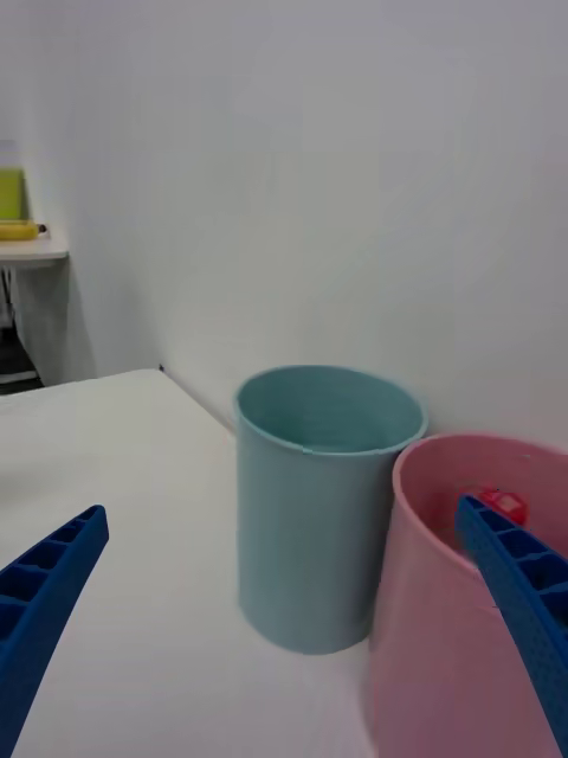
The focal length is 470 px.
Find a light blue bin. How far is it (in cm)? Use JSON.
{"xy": [312, 520], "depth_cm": 35.5}
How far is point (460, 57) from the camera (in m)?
0.351
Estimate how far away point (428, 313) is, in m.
0.422
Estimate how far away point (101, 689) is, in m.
0.380
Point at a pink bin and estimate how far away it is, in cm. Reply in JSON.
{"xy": [437, 640], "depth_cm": 27.2}
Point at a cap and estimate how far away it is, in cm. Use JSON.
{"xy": [505, 502], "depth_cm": 31.3}
